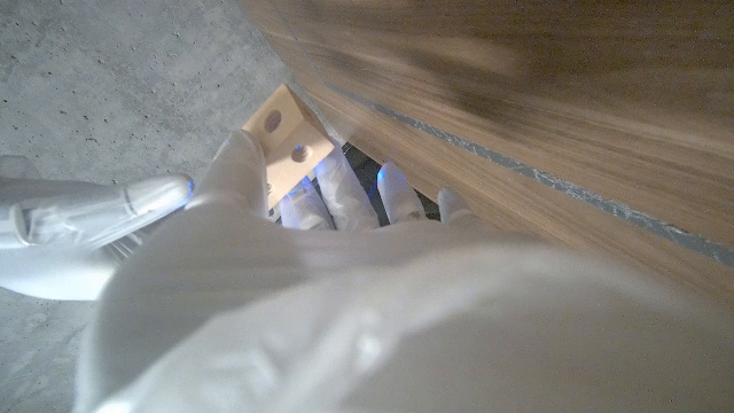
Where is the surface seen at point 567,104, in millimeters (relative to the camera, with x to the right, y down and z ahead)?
(125, -61, 155)

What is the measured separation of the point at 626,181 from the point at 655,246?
63mm

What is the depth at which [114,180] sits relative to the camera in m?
0.58

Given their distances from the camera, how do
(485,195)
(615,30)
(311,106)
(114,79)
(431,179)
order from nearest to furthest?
(615,30), (485,195), (431,179), (114,79), (311,106)

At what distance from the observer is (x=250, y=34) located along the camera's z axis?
595 millimetres

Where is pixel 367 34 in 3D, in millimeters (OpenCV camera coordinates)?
(6, -169, 263)

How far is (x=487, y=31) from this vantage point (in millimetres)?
159

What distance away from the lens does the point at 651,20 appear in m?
0.10

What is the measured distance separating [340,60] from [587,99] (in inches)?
12.14

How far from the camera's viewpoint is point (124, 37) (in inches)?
19.36

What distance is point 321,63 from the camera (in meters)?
0.44

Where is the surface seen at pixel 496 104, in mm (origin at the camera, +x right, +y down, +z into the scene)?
(106, -78, 200)

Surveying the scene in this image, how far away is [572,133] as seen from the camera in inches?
6.57

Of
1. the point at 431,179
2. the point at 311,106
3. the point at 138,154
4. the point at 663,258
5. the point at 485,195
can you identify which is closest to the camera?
the point at 663,258

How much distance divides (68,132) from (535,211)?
2.696 ft

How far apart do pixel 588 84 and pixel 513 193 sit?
0.15 metres

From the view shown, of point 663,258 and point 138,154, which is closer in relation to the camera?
point 663,258

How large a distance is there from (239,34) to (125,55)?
0.725 ft

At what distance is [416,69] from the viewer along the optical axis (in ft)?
0.80

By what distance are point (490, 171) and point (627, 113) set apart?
14.9cm

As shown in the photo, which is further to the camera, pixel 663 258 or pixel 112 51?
pixel 112 51

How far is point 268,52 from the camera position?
2.070 ft

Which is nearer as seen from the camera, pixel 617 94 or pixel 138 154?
pixel 617 94
